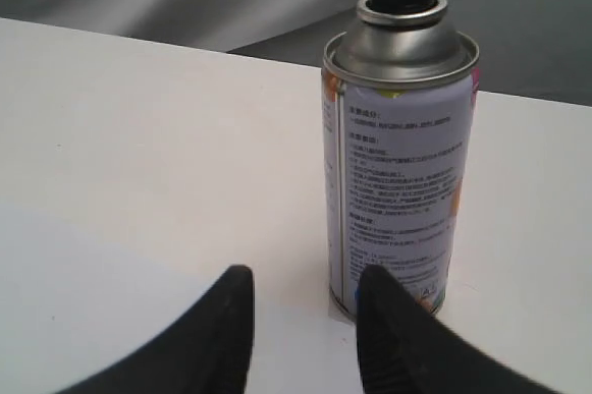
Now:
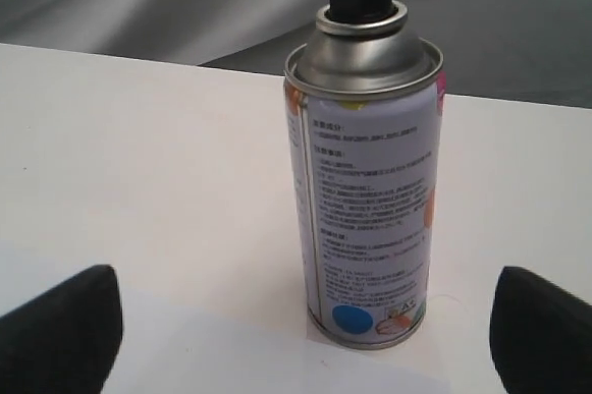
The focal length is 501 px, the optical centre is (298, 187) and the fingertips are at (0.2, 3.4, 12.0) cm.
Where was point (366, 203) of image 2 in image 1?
[396, 189]
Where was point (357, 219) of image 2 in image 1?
[386, 204]
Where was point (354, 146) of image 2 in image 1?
[388, 133]
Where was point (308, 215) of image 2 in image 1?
[337, 199]
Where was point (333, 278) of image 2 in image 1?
[358, 261]
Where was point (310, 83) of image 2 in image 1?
[348, 71]
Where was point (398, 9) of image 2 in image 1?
[439, 2]
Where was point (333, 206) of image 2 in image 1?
[363, 191]
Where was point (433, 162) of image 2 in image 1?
[463, 153]
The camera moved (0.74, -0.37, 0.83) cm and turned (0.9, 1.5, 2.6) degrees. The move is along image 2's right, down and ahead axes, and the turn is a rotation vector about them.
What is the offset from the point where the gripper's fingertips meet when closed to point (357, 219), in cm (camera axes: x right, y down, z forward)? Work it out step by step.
In image 1: (386, 204)
Lens distortion: small
Corrected for the turn = (386, 204) rotated by (-0.9, -1.5, -2.6) degrees = (373, 208)
Shift in x = 373 - 357 = 16 px
Pixels from centre = 373 - 298 = 75 px
Depth = (focal length · move right - pixels from centre · move ahead) / shift = (501 · 0.74 - 75 · 0.83) / 16 = (370.74 - 62.25) / 16 = 308.49 / 16 = 19.3 cm
Right of the camera = (x - centre x) · depth / focal length = (357 - 298) · 19.3 / 501 = 2.3 cm
Down from the camera = (y - centre y) · depth / focal length = (219 - 187) · 19.3 / 501 = 1.2 cm
Offset = (right, down, depth) - fingertips = (2.3, 1.2, 19.3) - (0.2, 3.4, 12.0) = (2.1, -2.2, 7.3) cm
If I closed now, would that point be between the fingertips? no
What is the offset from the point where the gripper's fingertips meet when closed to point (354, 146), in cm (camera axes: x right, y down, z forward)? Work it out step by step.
In image 1: (388, 133)
Lens distortion: small
Corrected for the turn = (388, 133) rotated by (-0.9, -1.5, -2.6) degrees = (372, 137)
Shift in x = 372 - 354 = 18 px
Pixels from centre = 372 - 298 = 74 px
Depth = (focal length · move right - pixels from centre · move ahead) / shift = (501 · 0.74 - 74 · 0.83) / 18 = (370.74 - 61.42) / 18 = 309.32 / 18 = 17.2 cm
Right of the camera = (x - centre x) · depth / focal length = (354 - 298) · 17.2 / 501 = 1.9 cm
Down from the camera = (y - centre y) · depth / focal length = (146 - 187) · 17.2 / 501 = -1.4 cm
Offset = (right, down, depth) - fingertips = (1.9, -1.4, 17.2) - (0.2, 3.4, 12.0) = (1.7, -4.8, 5.2) cm
If I closed now, would that point be between the fingertips? no
